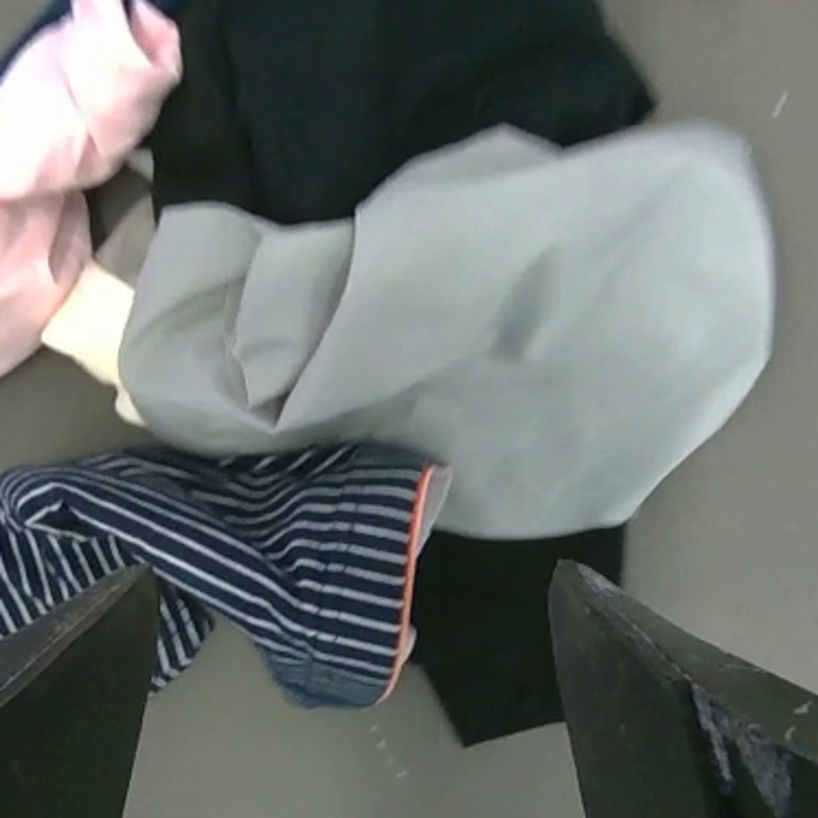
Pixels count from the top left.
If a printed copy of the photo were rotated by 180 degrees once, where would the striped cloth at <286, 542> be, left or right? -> Right
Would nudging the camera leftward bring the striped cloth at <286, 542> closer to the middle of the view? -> Yes
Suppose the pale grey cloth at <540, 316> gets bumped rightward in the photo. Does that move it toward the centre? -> No
